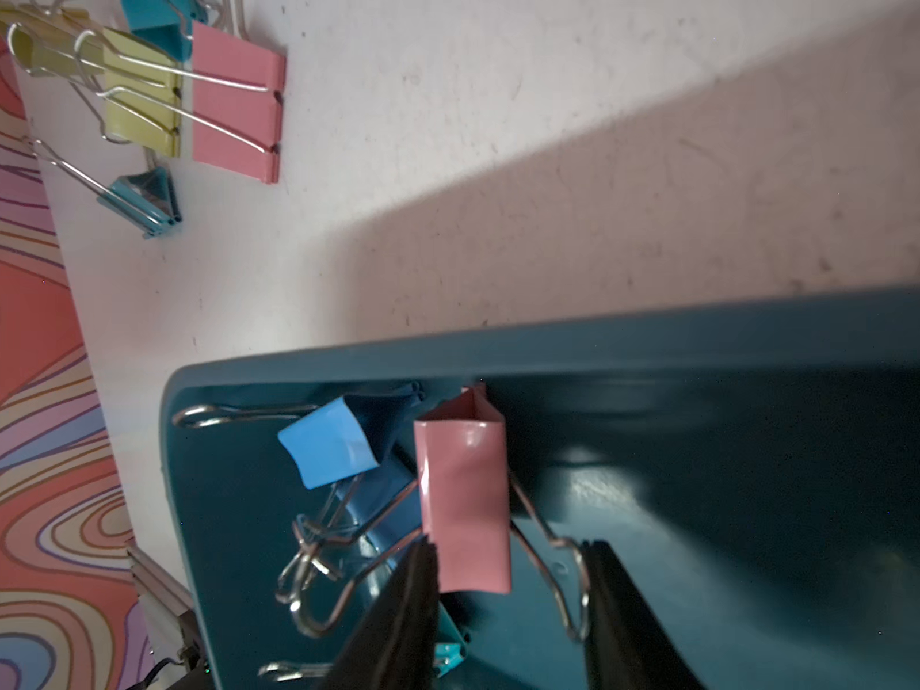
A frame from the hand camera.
Which direction, left or right, aligns the end effector with the pink clip seen at (226, 58)? Left.
Would the jaws have to travel up or down in the wrist-cam image to be aimed directly at the pink clip seen at (226, 58)? Up.
Would moving the gripper 90 millimetres in its pointing direction leave it still before the pink clip seen at (226, 58)? Yes.
